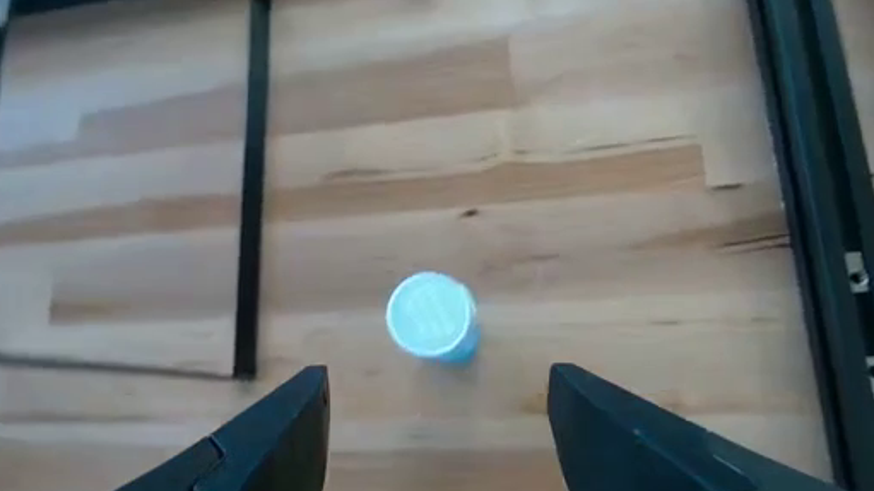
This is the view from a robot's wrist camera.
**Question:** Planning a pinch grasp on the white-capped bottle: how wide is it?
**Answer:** 2.8 centimeters

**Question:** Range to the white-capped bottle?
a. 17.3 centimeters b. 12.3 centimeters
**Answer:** a. 17.3 centimeters

